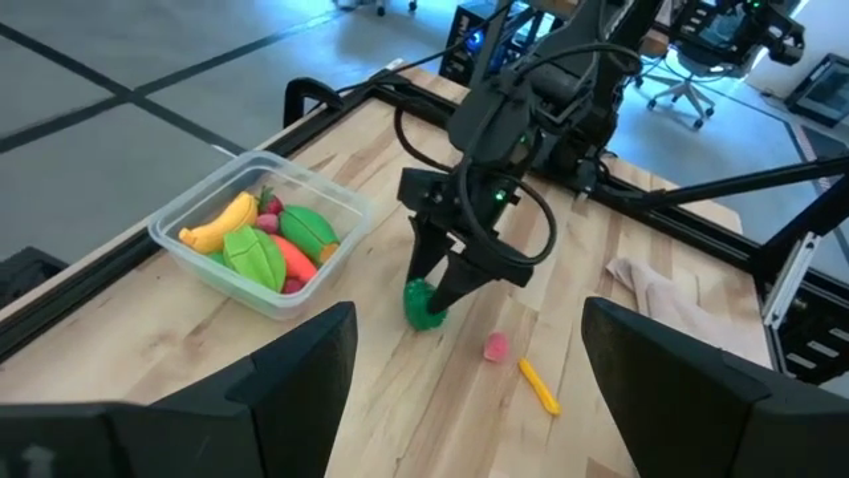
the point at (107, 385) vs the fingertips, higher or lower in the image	lower
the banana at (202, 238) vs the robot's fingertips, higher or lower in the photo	higher
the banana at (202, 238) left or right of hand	left
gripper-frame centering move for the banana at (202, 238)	left by 9.5 inches; down by 3.4 inches
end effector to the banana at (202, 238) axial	12.3 inches
